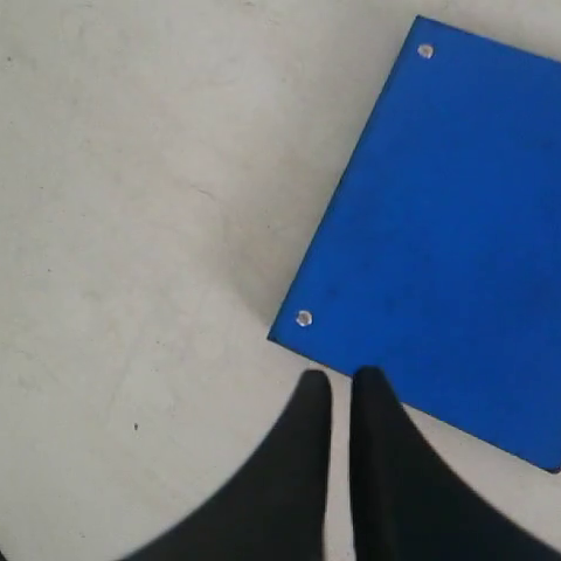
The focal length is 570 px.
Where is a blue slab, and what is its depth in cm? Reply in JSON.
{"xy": [472, 263], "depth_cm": 28.5}
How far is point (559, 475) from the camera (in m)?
0.276
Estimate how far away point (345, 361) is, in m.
0.287
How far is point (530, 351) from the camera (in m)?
0.273
